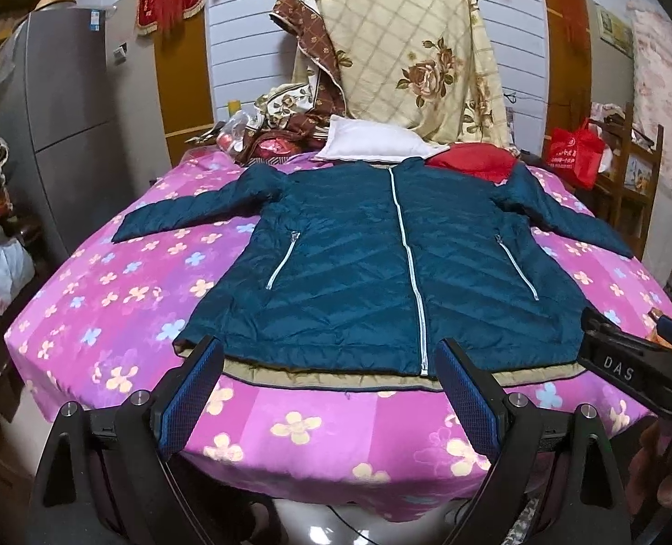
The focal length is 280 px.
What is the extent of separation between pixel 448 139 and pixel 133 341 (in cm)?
128.5

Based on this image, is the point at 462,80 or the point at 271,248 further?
the point at 462,80

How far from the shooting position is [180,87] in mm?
1085

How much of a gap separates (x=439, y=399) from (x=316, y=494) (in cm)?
14.7

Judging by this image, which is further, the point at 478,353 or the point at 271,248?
the point at 271,248

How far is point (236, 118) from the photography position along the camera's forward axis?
1017 millimetres

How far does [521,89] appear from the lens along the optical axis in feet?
3.190

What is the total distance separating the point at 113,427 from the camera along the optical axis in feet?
0.171

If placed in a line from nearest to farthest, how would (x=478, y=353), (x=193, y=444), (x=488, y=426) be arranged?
(x=488, y=426)
(x=193, y=444)
(x=478, y=353)

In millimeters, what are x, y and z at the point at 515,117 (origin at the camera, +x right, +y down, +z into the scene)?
(928, -789, 1070)

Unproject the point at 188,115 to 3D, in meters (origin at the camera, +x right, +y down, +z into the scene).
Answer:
(-0.780, -0.838, 1.183)

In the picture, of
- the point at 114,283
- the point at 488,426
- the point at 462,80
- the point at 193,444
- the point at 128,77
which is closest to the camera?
the point at 488,426

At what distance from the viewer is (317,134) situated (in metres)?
1.014

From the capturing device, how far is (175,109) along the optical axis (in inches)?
45.72

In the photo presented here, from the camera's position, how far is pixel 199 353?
0.309ft

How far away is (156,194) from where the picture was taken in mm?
692

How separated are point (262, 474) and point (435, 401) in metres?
0.172

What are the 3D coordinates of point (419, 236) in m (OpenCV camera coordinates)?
(0.132, -0.057, 0.429)

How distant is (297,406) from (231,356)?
81mm

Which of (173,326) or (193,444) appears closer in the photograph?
(193,444)

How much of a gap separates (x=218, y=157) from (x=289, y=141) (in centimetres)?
28.6

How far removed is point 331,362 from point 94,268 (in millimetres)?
547

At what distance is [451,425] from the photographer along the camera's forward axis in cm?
21.5
